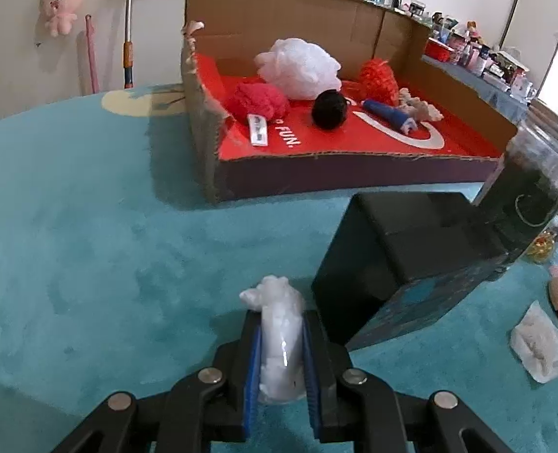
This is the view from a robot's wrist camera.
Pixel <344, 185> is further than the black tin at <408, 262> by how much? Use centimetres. 13.0 centimeters
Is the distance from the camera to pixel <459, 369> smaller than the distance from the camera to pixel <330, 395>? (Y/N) N
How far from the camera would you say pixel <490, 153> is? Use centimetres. 31.3 centimeters
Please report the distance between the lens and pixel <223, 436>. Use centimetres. 6.2 centimeters
